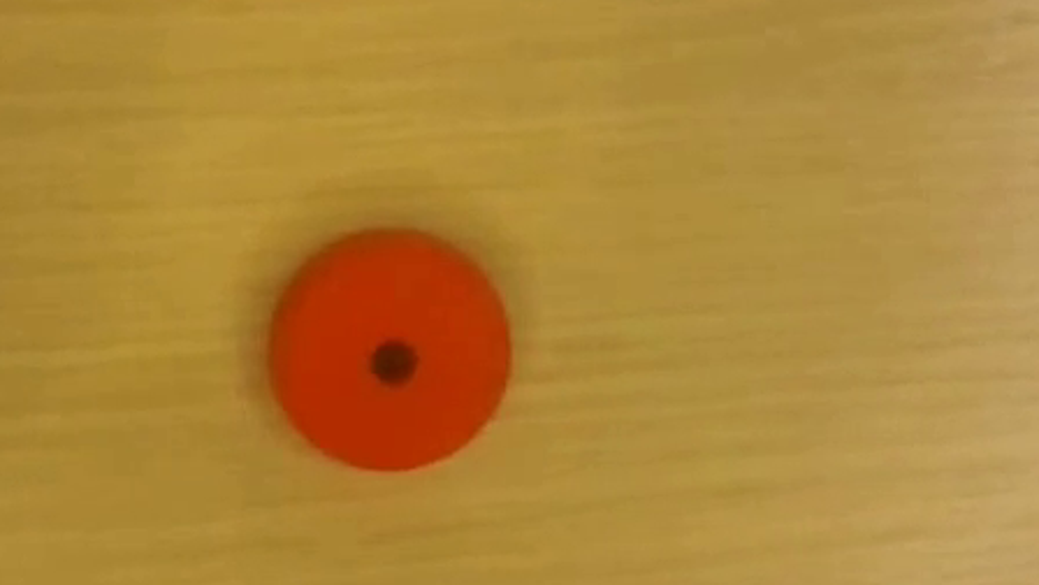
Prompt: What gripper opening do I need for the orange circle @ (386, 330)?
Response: 3.7 cm.

